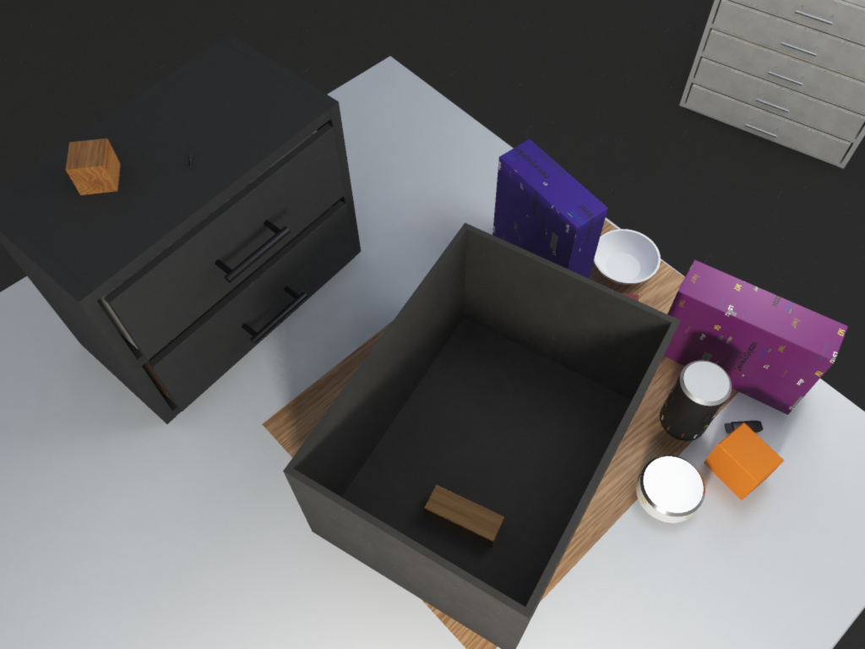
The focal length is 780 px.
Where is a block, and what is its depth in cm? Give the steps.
Position in the image: (742, 460)
Opposite edges: (722, 481), (763, 440)
Size in the image = sqrt((763 - 722)**2 + (481 - 440)**2) = 58 px
Actual size ~ 7.8 cm
Depth = focal length * actual size / size in the image = 780 * 7.8 / 58 = 104.9 cm
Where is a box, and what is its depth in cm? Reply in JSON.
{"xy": [546, 209], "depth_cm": 107.5}
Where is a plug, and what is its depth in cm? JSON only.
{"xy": [751, 423], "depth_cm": 110.0}
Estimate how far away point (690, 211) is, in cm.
246.0
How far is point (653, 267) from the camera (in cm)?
122.9
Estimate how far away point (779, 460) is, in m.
1.010
